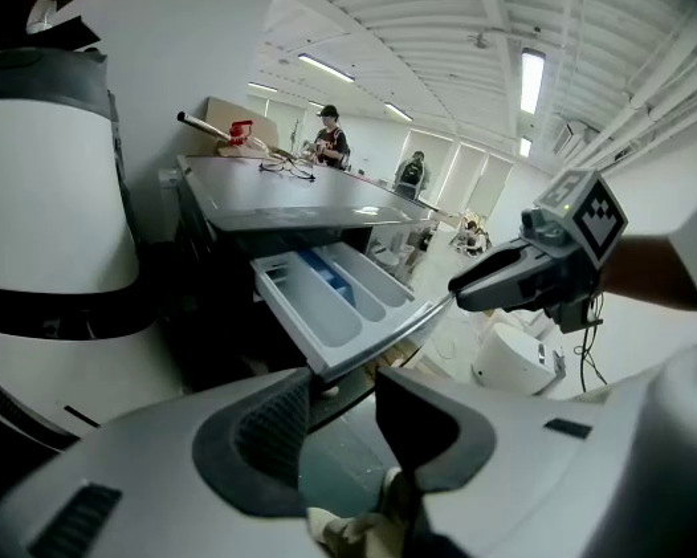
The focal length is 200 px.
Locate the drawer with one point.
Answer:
[341,296]

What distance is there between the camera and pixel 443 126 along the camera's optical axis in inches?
172.03

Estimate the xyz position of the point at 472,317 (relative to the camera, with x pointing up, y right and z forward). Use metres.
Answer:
(-0.504, 1.600, 2.339)

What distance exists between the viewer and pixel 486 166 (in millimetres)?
4484

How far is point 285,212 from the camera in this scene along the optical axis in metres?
0.232

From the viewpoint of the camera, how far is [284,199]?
284 mm

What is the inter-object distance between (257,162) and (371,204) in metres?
0.375

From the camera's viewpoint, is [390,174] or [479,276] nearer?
[479,276]

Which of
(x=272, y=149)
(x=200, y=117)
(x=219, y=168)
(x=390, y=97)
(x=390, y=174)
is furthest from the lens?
(x=390, y=174)

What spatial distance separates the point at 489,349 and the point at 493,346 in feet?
0.176

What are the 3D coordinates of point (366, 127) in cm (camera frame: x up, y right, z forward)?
(462.6, 58.6, 518.7)

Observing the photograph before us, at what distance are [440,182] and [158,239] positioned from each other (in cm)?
646.5

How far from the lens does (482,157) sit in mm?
4451

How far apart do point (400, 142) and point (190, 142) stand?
5.947 metres

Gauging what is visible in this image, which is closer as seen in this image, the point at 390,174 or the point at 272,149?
the point at 272,149

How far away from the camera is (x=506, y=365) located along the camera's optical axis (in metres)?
1.268

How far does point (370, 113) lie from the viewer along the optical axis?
4.915m

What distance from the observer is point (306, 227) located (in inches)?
8.44
